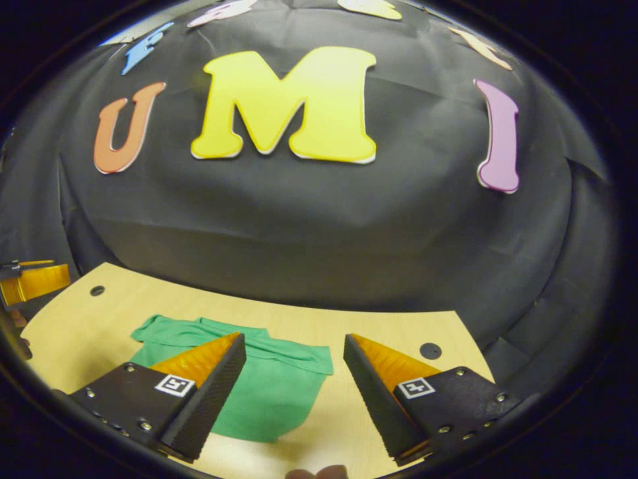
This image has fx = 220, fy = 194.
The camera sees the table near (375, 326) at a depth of 16.5 in.
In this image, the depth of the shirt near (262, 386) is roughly 9.3 in.
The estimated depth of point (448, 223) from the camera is 14.5 in.
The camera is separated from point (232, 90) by 11.6 in.
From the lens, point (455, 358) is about 12.2 in away.
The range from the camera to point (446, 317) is 17.7 in.
